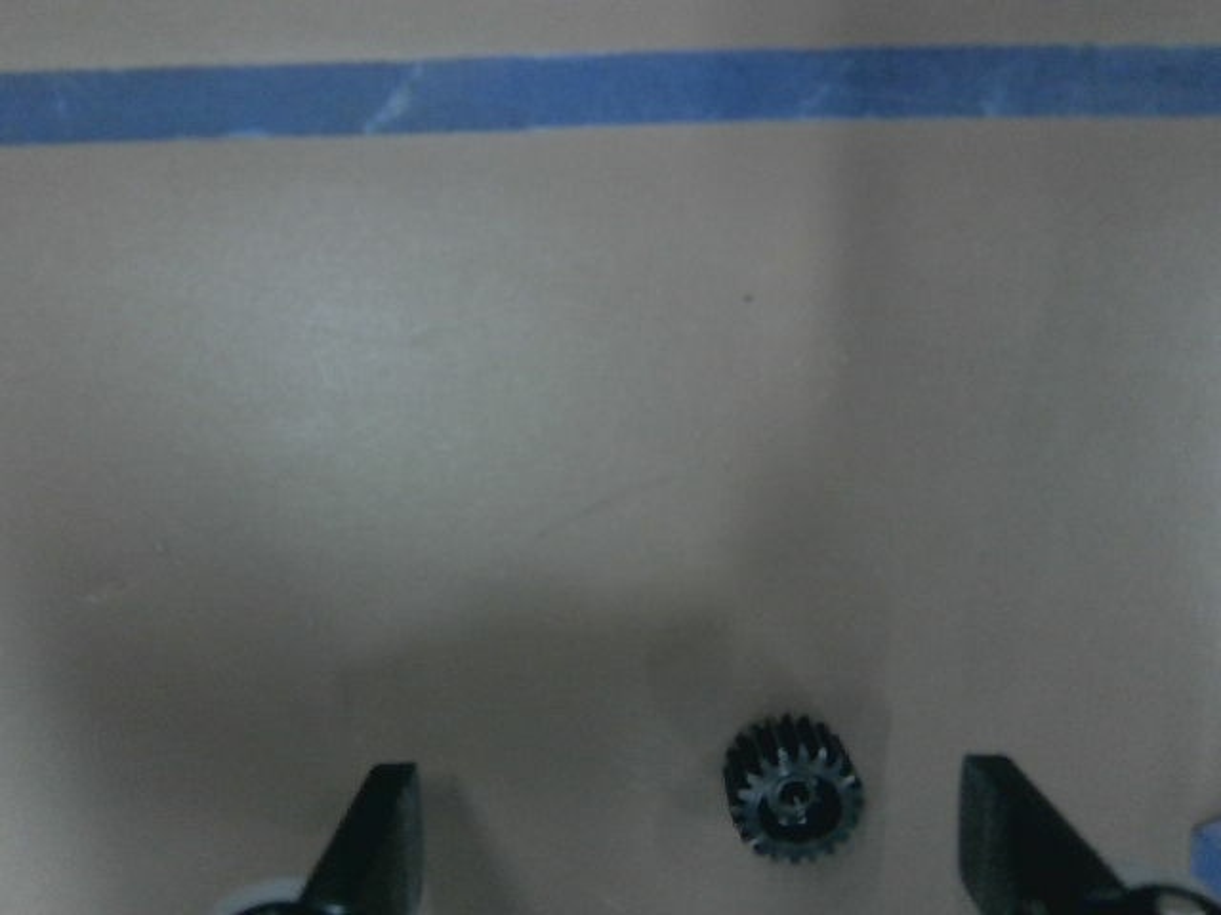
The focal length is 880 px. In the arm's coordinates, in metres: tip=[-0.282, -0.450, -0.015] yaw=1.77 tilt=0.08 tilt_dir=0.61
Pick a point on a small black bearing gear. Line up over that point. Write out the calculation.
Small black bearing gear: at (794, 790)
Where the gripper would land: (684, 778)
Error right in the picture ~ 0.018 m
Error up in the picture ~ 0.003 m
Picture right, in the arm's axes = (cos(yaw), sin(yaw)) = (cos(1.77), sin(1.77)) = (-0.198, 0.980)
Picture up, in the arm's axes = (-sin(yaw), cos(yaw)) = (-0.980, -0.198)
Move = error right * picture right + error up * picture up = 0.018 * (-0.198, 0.980) + 0.003 * (-0.980, -0.198) = (-0.007, 0.017) m
Target = tip + move = (-0.282, -0.450) + (-0.007, 0.017) = (-0.289, -0.433) m
Distance to move = sqrt((-0.007)**2 + 0.017**2) = 0.018 m
Lined up to begin with (within 0.02 m)? 0.018 < 0.02, so yes
